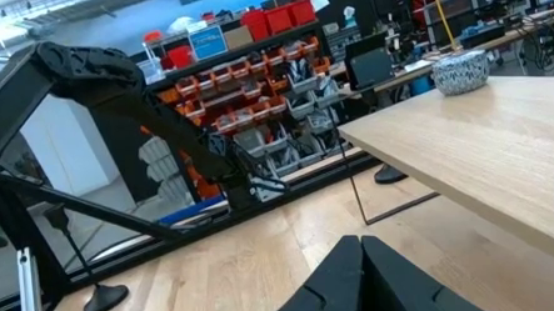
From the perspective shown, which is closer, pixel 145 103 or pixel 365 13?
pixel 145 103

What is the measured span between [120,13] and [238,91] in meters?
2.426

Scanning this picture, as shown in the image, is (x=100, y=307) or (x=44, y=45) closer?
(x=44, y=45)

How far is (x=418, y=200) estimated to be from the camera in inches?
22.40

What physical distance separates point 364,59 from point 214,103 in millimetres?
970

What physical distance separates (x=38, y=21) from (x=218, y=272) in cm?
465.2

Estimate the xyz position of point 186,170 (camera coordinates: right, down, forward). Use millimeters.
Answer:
(-644, 115, 3025)

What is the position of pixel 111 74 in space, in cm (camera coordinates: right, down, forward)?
(-19.8, -9.7, 52.1)

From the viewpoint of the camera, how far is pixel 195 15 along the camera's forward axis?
4295mm

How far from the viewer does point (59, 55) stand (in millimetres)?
473

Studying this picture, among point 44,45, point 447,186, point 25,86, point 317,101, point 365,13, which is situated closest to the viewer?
point 447,186

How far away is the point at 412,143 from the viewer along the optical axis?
1.154 ft

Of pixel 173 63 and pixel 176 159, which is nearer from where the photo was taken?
pixel 173 63

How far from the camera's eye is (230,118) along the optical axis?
2.616m

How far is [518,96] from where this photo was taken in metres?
0.363

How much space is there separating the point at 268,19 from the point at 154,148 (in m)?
1.307

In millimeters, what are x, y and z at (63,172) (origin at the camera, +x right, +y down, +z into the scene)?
(-2148, 188, 4319)

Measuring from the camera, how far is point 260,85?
2586 millimetres

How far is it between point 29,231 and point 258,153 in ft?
6.121

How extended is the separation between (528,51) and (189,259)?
2.982m

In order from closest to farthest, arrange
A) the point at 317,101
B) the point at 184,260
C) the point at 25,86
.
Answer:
the point at 25,86 → the point at 184,260 → the point at 317,101

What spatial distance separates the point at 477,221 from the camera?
0.456 metres

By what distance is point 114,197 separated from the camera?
4.193 metres
